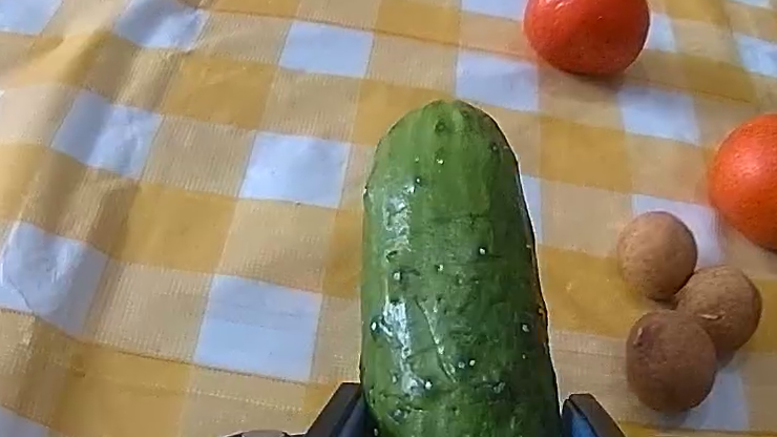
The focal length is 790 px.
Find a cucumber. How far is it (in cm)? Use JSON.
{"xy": [456, 329], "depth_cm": 13.7}
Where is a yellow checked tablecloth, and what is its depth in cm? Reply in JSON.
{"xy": [51, 66], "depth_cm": 23.6}
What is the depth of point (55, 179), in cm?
21.0
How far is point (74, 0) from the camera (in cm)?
26.3
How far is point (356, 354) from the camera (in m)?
0.203
